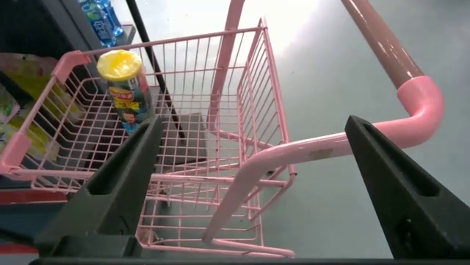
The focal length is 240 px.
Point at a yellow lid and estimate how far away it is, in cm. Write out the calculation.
Position in the image: (120, 62)
Edge pixels: (97, 65), (141, 65)
Span in the image = 141 - 97 = 44 px
True span ≈ 6.4 cm
Distance = focal length * true span / span in the image = 240 * 6.4 / 44 = 34.9 cm
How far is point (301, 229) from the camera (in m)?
0.944
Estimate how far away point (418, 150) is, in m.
1.162
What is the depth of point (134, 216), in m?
0.093
